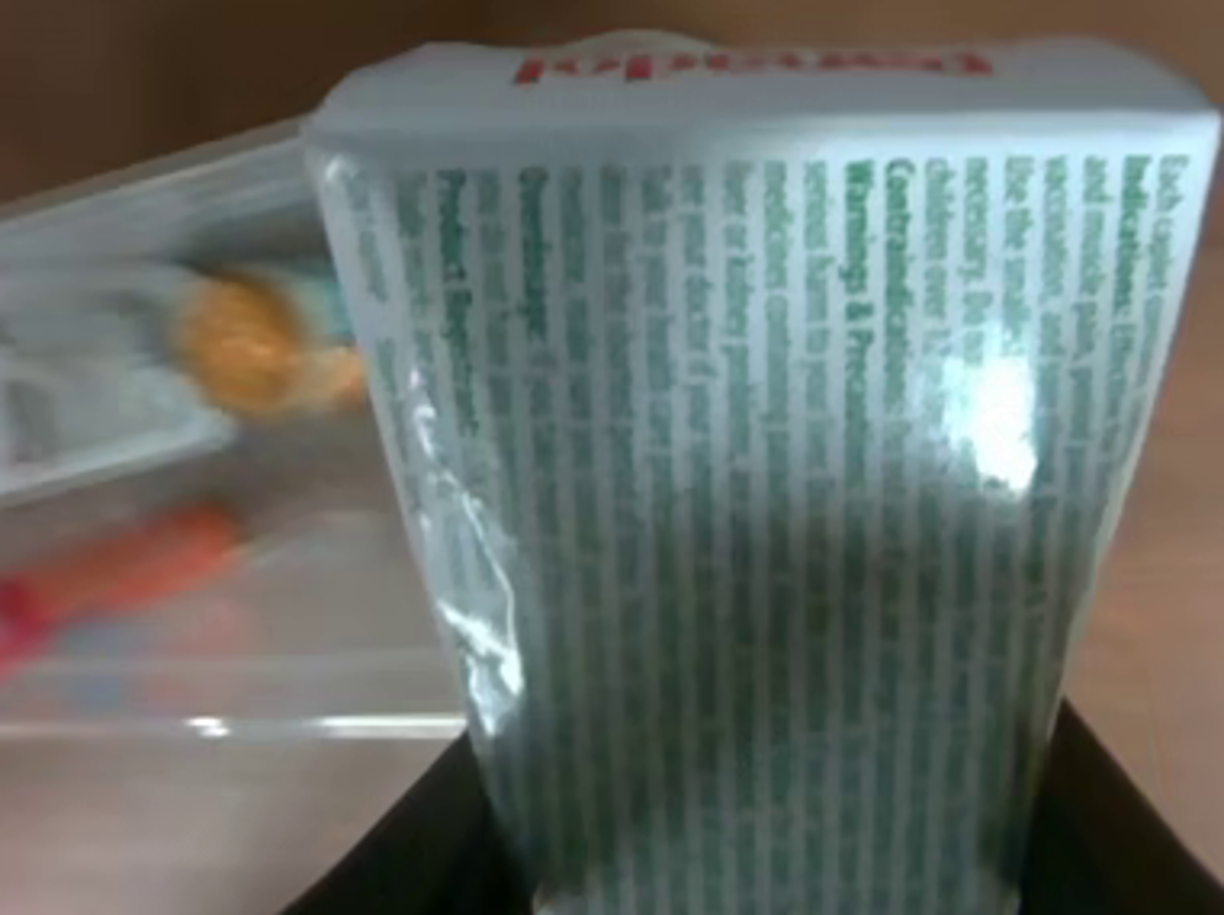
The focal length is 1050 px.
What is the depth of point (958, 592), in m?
0.067
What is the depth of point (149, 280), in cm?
32.5
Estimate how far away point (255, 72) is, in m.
0.340
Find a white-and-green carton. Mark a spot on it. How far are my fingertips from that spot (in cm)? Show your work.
Where the fingertips would meet: at (724, 725), depth ≈ 9.5 cm
White-and-green carton: at (769, 284), depth ≈ 5.9 cm
Forward = object depth − fingertip depth = 5.9 − 9.5 = -3.6 cm
Right of the fingertips ≈ 0.3 cm
Down from the fingertips ≈ -3.8 cm
Total distance = √(forward² + right² + down²) = √((-3.6)² + 0.3² + (-3.8)²) = 5.2 cm
